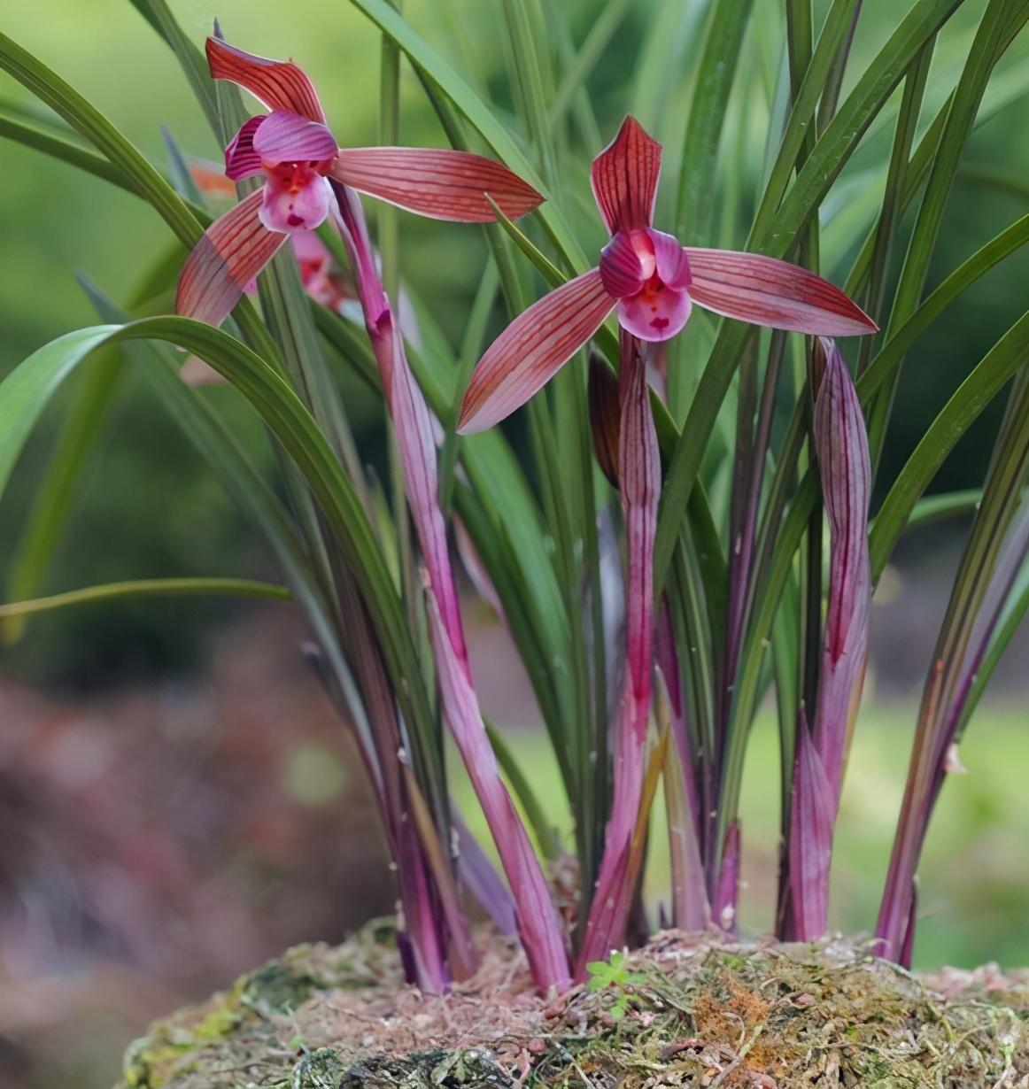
Let me know the depth of the surface at (374, 624). Give it in cm. Tell me briefly.

23.1 cm, roughly.

Tell me how far into the scene the small green seedling near (615, 981) sits, measured from the camera. Give it in cm. Tell me briefly.

Looks like 20.9 cm.

Distance of the red orchid flower near (646, 291) from the lens in cm? Tell me briefly.

Maybe 19.2 cm.

How far is the orchid petal near (437, 182) from me, looking through this camera in cm? Answer in a sentence.

I'd say 19.6 cm.

How far would I have to move to get from the orchid petal near (437, 182) to the surface at (723, 829) in a straight line in cm? Answer in a sentence.

The distance is about 11.1 cm.

Find the depth of the surface at (541, 656). Give it in cm. Answer in a sentence.

It's about 25.4 cm away.

I want the one farther from the camera, the surface at (560, 330) or the surface at (723, 829). Answer in a sentence.

I'd go with the surface at (723, 829).

Estimate the real-world distance between the red orchid flower near (646, 291) and the surface at (374, 624). Give it in cm. Tell me briefly.

approx 7.2 cm

